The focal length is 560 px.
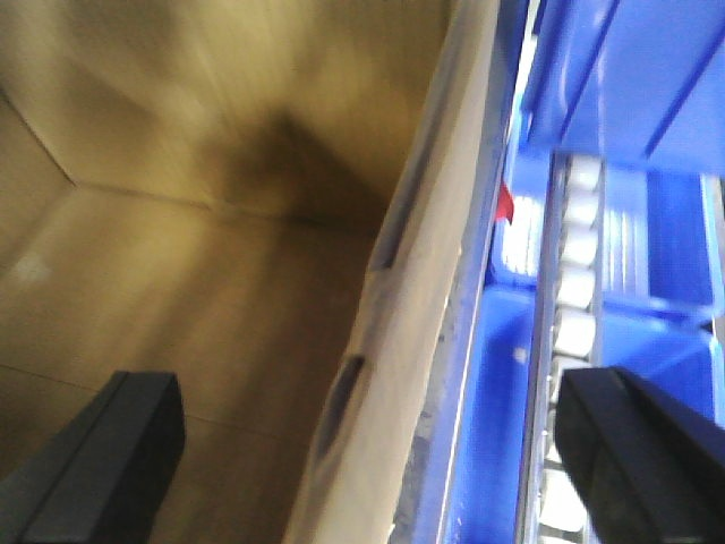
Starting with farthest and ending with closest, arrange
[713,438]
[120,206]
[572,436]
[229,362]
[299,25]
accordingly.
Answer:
[120,206] > [229,362] > [299,25] > [572,436] > [713,438]

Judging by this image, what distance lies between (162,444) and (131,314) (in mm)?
266

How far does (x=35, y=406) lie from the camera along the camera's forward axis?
31.9 centimetres

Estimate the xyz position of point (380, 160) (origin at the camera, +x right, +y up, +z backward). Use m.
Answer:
(0.010, 0.053, -0.320)

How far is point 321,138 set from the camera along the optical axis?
1.050ft

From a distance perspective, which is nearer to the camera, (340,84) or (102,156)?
(340,84)

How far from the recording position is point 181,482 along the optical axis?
0.957 feet

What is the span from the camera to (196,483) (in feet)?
0.953

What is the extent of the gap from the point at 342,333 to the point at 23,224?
9.25 inches

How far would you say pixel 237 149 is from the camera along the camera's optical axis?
0.343 metres

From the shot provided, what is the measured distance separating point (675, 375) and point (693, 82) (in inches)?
23.79

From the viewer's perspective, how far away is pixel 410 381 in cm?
14.5

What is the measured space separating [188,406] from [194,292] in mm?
74

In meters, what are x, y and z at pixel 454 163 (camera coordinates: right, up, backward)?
(0.024, 0.024, -0.148)

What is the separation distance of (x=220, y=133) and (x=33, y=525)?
28.9 centimetres

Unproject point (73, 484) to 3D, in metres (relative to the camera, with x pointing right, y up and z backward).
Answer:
(-0.040, -0.032, -0.079)

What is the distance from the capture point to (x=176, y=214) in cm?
39.3

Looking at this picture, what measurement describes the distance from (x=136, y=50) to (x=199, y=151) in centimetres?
7.3

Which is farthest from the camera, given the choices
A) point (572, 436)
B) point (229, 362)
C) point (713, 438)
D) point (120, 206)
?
point (120, 206)

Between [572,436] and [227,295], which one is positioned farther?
[227,295]

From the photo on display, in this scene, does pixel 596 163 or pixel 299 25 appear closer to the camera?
pixel 299 25

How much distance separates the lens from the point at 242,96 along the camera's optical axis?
1.008 feet

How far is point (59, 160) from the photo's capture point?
1.284 feet
